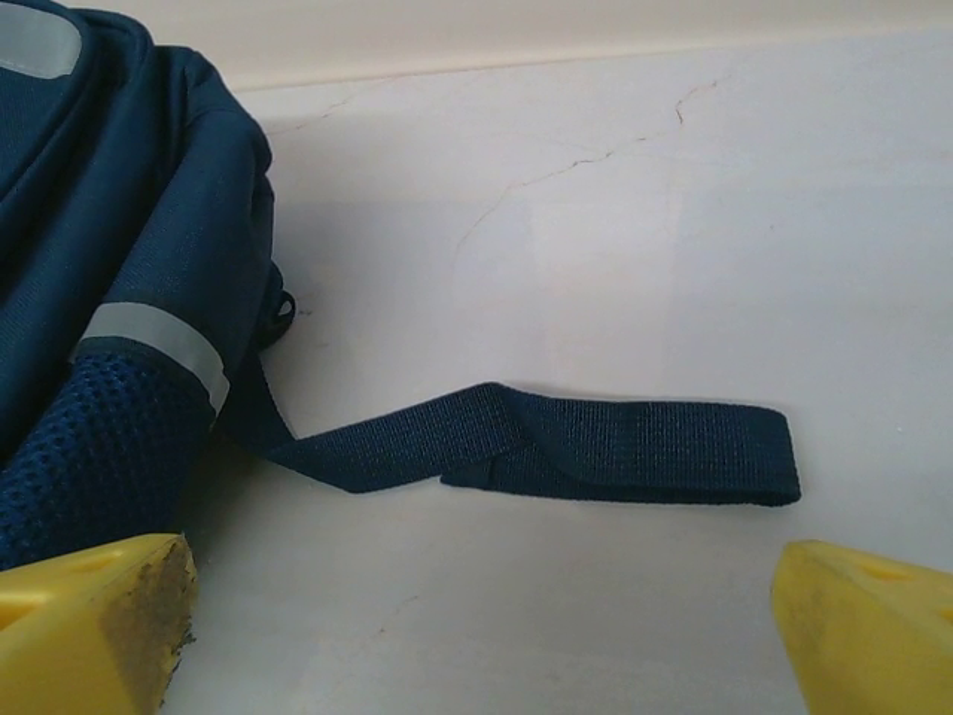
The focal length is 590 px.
From the fingertips, the distance to the loose strap @ x=596, y=449 comes to 0.09 m.
